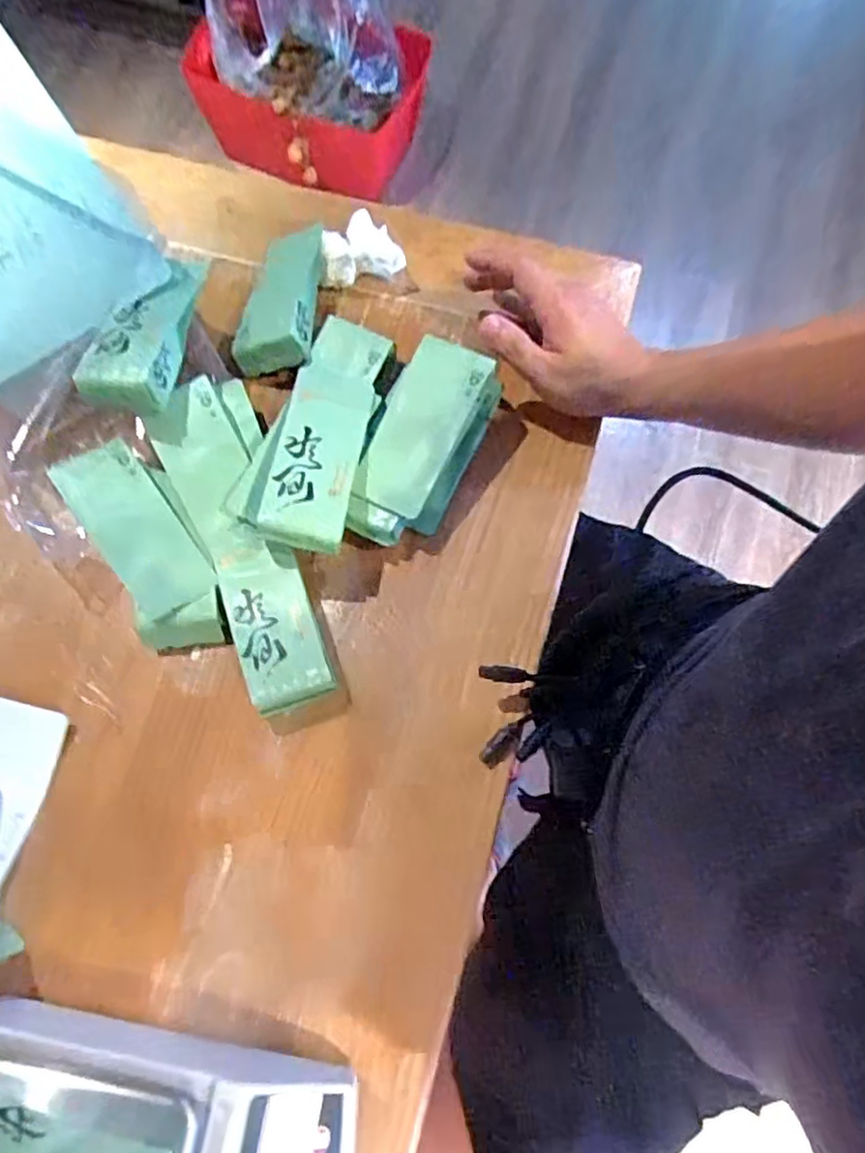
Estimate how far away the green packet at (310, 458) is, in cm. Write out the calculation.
Endpoints: (330, 370), (286, 546)
Actual size ≈ 13.1 cm
Size in the image = √((330 − 286)² + (546 − 370)²) = 181 px
Focal length ≈ 650 px
Depth = focal length × actual size / size in the image = 650 × 13.1 / 181 = 47.0 cm
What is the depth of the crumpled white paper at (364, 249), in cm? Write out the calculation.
Endpoints: (321, 251), (404, 252)
Actual size ≈ 6.9 cm
Size in the image = √((404 − 321)² + (252 − 251)²) = 83 px
Depth = focal length × actual size / size in the image = 650 × 6.9 / 83 = 54.0 cm
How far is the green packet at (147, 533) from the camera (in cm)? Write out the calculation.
Endpoints: (89, 449), (205, 647)
Actual size ≈ 16.4 cm
Size in the image = √((205 − 89)² + (647 − 449)²) = 229 px
Depth = focal length × actual size / size in the image = 650 × 16.4 / 229 = 46.6 cm
